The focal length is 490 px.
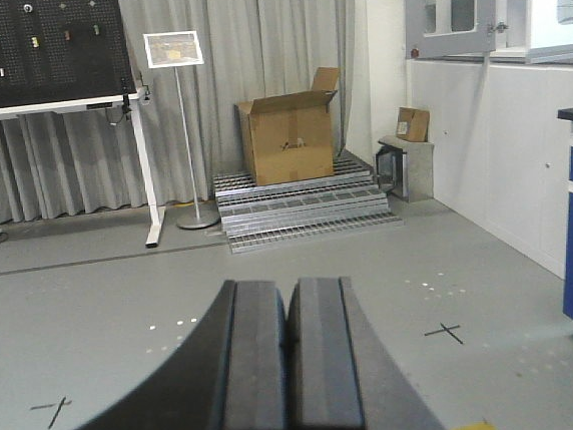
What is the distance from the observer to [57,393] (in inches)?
65.61

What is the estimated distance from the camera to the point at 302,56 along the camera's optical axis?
11.012 feet

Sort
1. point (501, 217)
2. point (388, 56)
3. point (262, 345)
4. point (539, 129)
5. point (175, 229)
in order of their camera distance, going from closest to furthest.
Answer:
point (262, 345) → point (539, 129) → point (501, 217) → point (175, 229) → point (388, 56)

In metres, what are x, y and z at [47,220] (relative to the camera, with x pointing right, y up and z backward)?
(-1.612, -0.032, -3.367)

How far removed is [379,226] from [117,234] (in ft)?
5.16

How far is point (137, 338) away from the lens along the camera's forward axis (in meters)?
1.93

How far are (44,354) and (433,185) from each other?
2.34 m

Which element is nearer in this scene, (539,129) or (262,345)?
(262,345)

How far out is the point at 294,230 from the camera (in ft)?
9.15

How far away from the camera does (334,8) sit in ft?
10.69

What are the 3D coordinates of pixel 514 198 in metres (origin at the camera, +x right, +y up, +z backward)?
(1.064, 0.076, -2.325)

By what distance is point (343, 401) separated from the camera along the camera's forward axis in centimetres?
7.8

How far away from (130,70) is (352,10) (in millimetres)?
1574

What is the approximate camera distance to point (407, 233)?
2683mm

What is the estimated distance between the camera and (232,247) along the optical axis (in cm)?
265.8

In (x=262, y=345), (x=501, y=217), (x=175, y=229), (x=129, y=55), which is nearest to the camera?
(x=262, y=345)

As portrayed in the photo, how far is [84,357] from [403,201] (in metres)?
2.06

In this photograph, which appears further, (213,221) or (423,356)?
(213,221)

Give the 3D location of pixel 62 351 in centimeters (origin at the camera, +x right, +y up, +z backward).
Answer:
(-83.6, -50.8, -189.3)

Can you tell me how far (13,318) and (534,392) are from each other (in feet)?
6.61

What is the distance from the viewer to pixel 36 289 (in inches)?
95.57

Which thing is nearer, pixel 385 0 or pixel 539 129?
pixel 539 129

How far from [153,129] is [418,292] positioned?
6.870 feet
